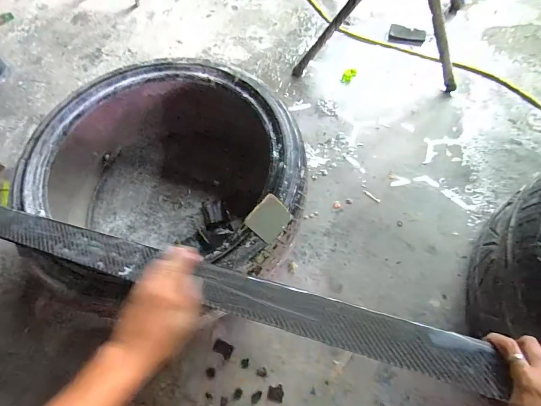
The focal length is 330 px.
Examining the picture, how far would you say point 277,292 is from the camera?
486mm

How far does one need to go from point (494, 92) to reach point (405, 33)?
1.139 feet

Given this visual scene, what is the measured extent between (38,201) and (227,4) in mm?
1019

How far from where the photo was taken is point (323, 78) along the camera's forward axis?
1.058m

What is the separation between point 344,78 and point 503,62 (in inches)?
19.94

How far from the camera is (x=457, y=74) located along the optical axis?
106.3 centimetres

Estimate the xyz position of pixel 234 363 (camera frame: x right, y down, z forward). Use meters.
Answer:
(-0.075, 0.332, 0.681)

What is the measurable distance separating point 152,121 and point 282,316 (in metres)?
0.680

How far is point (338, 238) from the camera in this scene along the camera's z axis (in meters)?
0.805

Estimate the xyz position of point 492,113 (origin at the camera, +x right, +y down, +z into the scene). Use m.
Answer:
(0.635, -0.255, 0.986)

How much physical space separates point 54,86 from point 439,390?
4.467 ft

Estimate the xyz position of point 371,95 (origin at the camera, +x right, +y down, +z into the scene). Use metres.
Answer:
(0.311, -0.332, 1.043)

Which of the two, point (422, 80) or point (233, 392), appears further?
point (422, 80)

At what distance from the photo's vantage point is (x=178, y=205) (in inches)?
33.69

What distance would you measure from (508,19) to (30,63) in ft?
5.479

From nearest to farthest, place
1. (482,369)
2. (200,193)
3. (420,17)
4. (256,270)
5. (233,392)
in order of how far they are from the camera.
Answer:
(482,369), (256,270), (233,392), (200,193), (420,17)

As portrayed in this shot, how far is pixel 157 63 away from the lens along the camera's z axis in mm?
758

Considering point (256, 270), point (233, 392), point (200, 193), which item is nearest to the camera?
point (256, 270)

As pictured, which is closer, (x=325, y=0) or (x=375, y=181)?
(x=375, y=181)

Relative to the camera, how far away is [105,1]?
49.71 inches

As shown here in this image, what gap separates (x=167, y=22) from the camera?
1.202m

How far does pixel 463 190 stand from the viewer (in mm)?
869

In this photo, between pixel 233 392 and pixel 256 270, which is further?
pixel 233 392
